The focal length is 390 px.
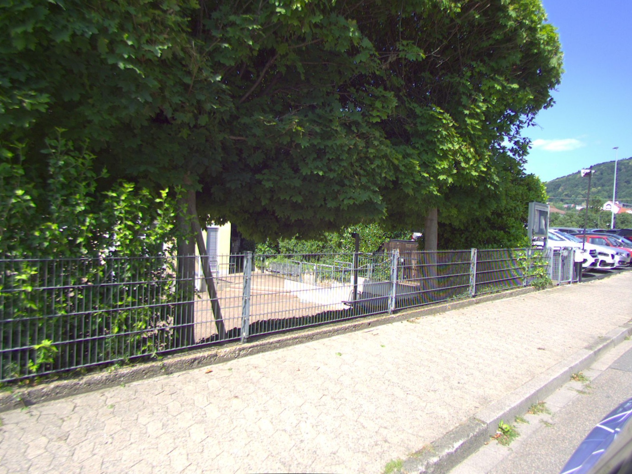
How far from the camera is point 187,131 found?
3.78 meters

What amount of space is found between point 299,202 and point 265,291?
13.5 meters

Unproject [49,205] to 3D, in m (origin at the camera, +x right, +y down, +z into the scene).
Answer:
(-2.00, -0.23, 2.82)

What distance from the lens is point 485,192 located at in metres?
7.62

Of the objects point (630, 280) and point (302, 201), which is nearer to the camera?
point (302, 201)

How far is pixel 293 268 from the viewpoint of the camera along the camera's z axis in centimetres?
2109

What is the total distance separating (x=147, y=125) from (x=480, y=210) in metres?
6.57

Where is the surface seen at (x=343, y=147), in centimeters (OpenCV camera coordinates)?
(32, -102, 464)

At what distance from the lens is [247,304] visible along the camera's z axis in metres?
15.4

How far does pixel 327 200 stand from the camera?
4.96m

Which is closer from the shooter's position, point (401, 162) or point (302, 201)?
point (302, 201)

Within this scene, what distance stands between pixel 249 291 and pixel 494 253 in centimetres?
1119

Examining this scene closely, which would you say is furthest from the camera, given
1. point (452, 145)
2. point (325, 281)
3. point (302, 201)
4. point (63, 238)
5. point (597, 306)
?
point (325, 281)

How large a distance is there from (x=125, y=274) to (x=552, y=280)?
10.3 metres

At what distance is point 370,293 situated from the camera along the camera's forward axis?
47.4ft

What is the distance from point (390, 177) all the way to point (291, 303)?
36.6ft

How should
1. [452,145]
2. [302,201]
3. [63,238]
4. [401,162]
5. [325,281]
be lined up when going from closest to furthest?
[63,238], [302,201], [401,162], [452,145], [325,281]

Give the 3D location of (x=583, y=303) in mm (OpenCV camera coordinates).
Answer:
(5422, 1297, 8302)

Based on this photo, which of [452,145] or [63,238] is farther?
[452,145]

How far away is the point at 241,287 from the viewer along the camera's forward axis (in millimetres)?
18089

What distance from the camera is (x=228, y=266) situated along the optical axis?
2147cm

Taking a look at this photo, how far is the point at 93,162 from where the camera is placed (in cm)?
364

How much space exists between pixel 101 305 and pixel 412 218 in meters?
11.5
